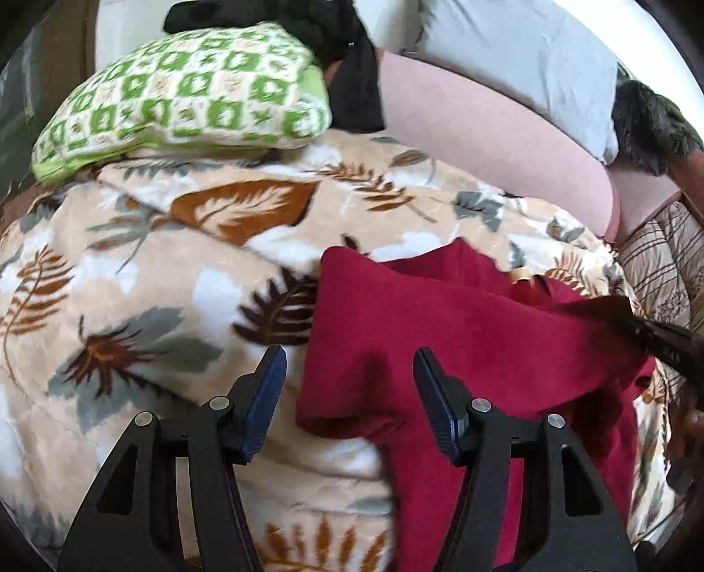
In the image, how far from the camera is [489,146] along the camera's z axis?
37.8 cm

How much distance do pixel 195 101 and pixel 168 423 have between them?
0.327 metres

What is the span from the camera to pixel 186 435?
0.206 feet

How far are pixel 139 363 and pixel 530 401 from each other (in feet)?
0.869

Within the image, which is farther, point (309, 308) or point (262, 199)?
point (262, 199)

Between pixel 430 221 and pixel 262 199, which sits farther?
pixel 430 221

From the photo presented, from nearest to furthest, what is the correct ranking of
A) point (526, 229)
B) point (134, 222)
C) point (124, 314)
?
point (124, 314) < point (134, 222) < point (526, 229)

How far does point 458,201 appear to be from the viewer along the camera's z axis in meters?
0.389

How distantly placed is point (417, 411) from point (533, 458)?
0.072 meters

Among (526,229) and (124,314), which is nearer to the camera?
(124,314)

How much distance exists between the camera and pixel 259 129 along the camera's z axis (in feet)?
0.875

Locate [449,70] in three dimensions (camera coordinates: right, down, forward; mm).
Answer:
(202, -436, 383)

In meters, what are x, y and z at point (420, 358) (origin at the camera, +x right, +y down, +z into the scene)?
(0.030, 0.029, 0.107)

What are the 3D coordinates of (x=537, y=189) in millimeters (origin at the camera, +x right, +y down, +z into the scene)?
(361, -189, 403)

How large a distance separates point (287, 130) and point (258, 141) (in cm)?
4.0

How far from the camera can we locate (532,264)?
0.322 metres

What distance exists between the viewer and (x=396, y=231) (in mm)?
294

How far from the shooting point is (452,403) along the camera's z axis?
0.078 meters

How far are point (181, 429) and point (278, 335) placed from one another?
129 millimetres

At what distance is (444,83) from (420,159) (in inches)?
6.52

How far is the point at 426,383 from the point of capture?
0.318ft

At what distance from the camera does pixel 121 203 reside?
0.770 ft

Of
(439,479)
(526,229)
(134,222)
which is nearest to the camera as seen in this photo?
(439,479)
